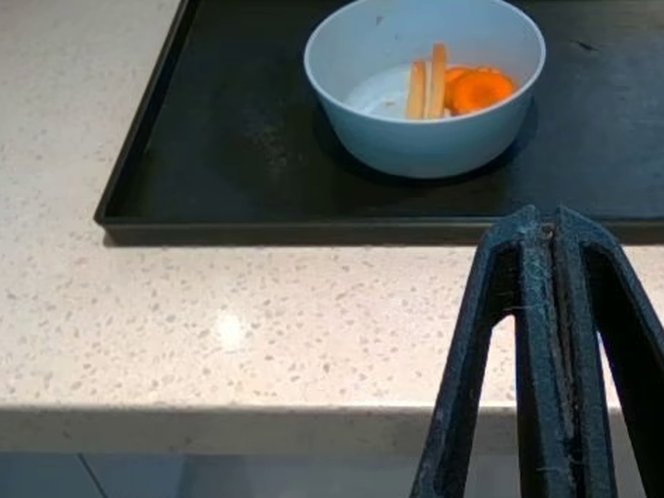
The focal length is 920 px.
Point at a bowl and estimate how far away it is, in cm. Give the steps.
Location: (382, 31)
Endpoints: (310, 83), (535, 83)
Span in pixels = 535 - 310 = 225 px
Actual span ≈ 11.6 cm
Depth = focal length * actual span / span in pixels = 920 * 11.6 / 225 = 47.4 cm
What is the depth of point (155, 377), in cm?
39.1
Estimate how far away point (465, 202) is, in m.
0.457
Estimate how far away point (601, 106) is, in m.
0.510
